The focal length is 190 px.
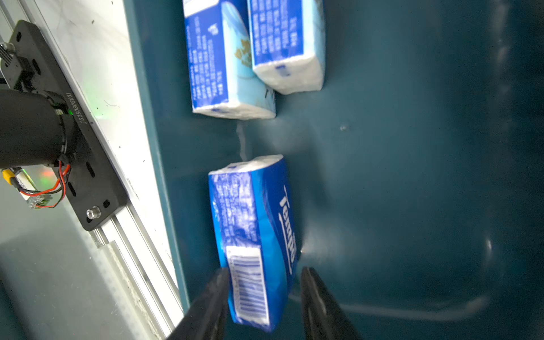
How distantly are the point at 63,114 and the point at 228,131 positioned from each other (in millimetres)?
172

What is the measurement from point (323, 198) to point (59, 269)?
0.337m

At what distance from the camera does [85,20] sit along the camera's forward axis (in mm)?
169

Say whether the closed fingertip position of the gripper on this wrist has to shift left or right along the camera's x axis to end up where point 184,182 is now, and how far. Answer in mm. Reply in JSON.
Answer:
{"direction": "left", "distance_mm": 40}

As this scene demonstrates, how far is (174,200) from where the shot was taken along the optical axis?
88 mm

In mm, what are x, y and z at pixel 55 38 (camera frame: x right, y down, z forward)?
(-205, -120, 185)

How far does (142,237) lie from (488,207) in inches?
10.09

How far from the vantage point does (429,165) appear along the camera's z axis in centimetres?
10.4

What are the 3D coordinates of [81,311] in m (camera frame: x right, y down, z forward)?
(-0.230, 0.166, 0.238)

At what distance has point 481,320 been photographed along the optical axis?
0.340 feet

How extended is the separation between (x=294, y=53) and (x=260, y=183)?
5.0cm

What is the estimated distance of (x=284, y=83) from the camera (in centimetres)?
9.7

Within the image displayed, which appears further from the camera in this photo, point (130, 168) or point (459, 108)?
point (130, 168)

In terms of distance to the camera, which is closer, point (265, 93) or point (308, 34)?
point (308, 34)

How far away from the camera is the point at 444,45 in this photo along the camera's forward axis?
0.095 meters

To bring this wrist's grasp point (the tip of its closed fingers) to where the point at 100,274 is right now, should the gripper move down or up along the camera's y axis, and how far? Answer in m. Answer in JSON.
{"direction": "down", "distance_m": 0.060}

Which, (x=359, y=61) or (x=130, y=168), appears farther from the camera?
(x=130, y=168)

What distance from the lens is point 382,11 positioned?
101 mm

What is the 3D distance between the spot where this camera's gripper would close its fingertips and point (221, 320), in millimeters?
25

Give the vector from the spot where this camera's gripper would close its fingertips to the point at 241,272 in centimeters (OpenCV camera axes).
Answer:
(-1.2, -0.5, -0.4)

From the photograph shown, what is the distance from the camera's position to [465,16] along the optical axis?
91mm

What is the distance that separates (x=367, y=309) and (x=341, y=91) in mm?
133

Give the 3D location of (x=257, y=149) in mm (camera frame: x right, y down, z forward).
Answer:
(-6, -14, 134)

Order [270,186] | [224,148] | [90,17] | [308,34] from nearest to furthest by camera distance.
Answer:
[308,34] < [270,186] < [224,148] < [90,17]

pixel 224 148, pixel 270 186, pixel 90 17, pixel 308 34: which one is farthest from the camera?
pixel 90 17

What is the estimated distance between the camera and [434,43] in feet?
0.315

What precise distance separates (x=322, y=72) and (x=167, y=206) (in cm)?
9.5
